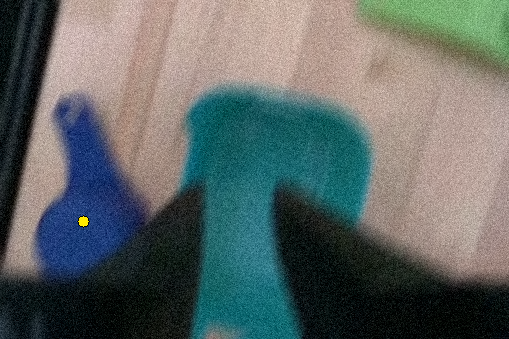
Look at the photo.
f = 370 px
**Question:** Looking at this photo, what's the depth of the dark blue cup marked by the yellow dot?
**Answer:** Approx. 0.247 m.

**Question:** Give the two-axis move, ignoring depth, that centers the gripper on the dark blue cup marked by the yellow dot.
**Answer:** 0.092 m to the left; 0.086 m down.

